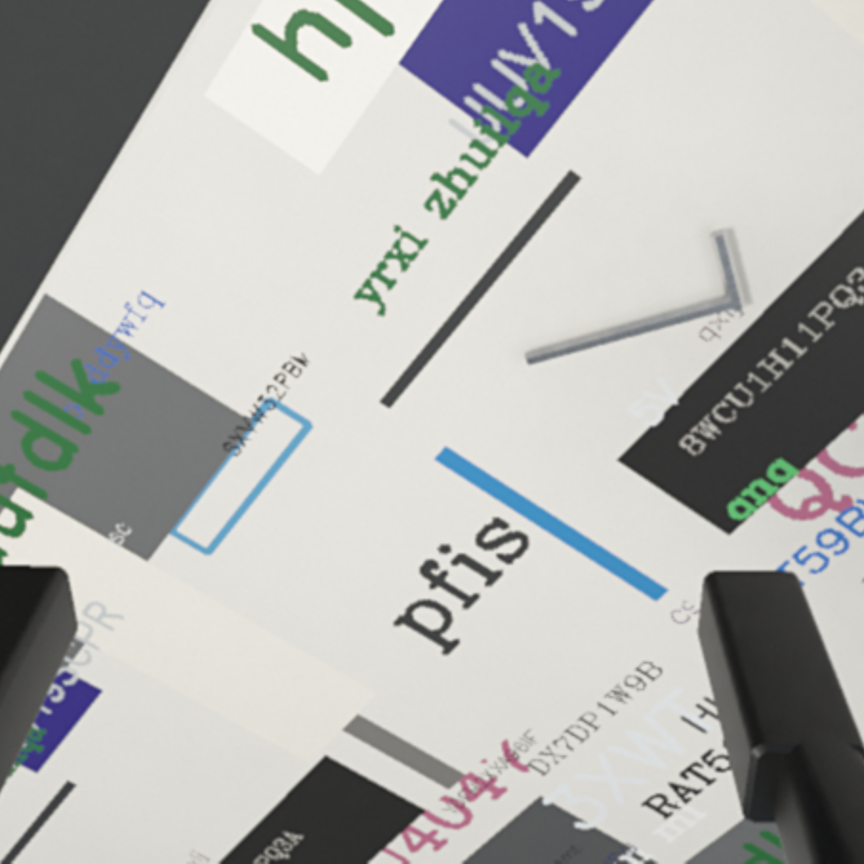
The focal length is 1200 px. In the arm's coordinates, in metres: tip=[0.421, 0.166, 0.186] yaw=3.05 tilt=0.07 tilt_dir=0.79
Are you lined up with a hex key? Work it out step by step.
Hex key: at (658, 321)
Spot straight below the gripper: (486, 14)
Gap right in the picture ≈ 0.056 m
Gap up in the picture ≈ -0.096 m
Picture right, in the arm's axes = (cos(yaw), sin(yaw)) = (cos(3.05), sin(3.05)) = (-0.996, 0.091)
Picture up, in the arm's axes = (-sin(yaw), cos(yaw)) = (-0.091, -0.996)
Move = gap right · picture right + gap up · picture up = 0.056 · (-0.996, 0.091) + (-0.096) · (-0.091, -0.996) = (-0.047, 0.101) m
Target = tip + move = (0.421, 0.166) + (-0.047, 0.101) = (0.374, 0.267) m
Distance to move = √((-0.047)² + 0.101²) = 0.111 m
Lined up (within 0.02 m)? 0.111 ≥ 0.02, so no
